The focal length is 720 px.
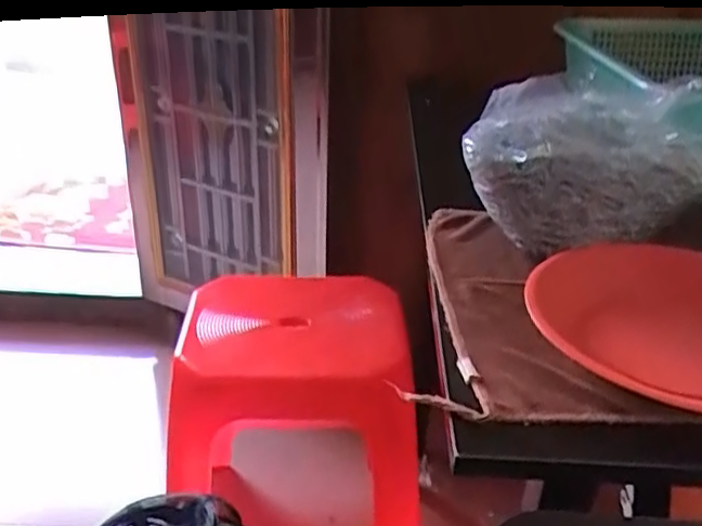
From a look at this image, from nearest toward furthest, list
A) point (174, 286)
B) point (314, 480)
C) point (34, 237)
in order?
1. point (314, 480)
2. point (174, 286)
3. point (34, 237)

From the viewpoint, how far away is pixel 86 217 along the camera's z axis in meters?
2.38

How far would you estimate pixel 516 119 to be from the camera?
574mm

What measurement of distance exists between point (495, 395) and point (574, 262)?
143 millimetres

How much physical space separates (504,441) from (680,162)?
0.30 m

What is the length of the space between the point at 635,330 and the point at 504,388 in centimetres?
12.7

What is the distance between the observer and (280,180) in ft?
5.56

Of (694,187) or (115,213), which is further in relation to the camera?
(115,213)

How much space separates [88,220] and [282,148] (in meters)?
1.01

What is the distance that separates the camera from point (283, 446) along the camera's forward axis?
4.380 feet

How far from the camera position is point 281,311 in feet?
3.45

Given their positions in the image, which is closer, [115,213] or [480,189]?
[480,189]

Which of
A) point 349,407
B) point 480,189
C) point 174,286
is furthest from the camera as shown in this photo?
point 174,286

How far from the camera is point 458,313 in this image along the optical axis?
527 millimetres

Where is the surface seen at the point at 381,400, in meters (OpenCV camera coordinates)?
(0.040, 0.180, 0.943)

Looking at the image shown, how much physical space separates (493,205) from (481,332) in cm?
15.9

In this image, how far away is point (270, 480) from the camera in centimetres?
137.7

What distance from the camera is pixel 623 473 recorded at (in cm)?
40.7

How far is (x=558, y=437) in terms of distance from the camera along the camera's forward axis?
437 mm

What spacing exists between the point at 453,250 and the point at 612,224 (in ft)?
0.43

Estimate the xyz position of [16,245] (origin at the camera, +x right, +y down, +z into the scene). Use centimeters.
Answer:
(-98.6, -5.3, 212.5)

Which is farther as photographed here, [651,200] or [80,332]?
[80,332]

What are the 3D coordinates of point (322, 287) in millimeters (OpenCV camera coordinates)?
(-43, 37, 1082)
